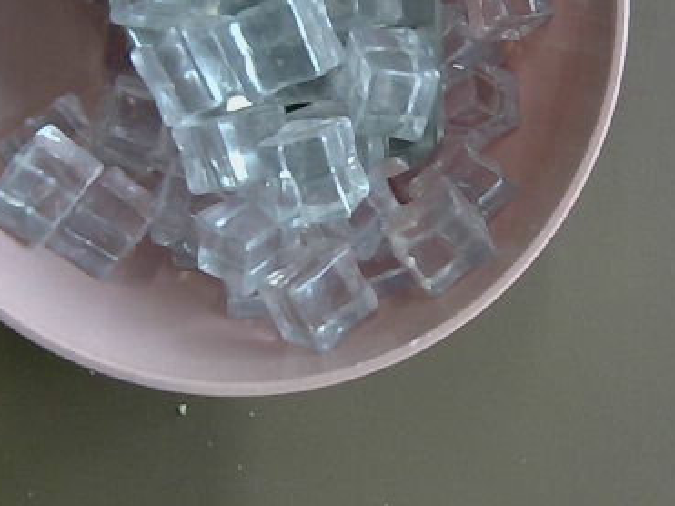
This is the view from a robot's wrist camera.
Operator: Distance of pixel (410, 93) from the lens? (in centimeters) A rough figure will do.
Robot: 22 cm
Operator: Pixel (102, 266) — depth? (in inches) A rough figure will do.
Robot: 10 in
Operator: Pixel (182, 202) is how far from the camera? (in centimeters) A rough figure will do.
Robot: 26 cm
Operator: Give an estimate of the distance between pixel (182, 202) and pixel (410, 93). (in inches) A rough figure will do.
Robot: 3 in
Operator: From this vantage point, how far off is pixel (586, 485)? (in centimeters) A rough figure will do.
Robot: 31 cm
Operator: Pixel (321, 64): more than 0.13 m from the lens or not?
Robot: yes
